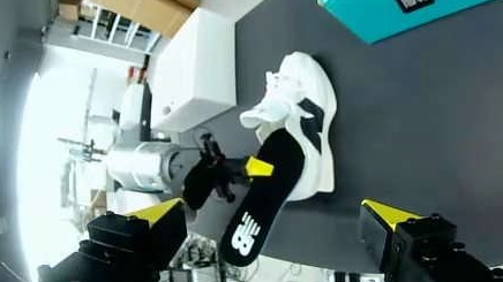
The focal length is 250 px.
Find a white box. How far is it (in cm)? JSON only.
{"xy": [194, 89], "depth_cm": 60.0}
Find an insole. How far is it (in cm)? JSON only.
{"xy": [245, 235], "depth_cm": 28.9}
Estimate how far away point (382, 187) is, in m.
0.36
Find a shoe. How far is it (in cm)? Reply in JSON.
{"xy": [299, 103], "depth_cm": 43.7}
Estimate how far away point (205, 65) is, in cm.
64.3
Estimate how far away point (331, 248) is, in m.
0.41
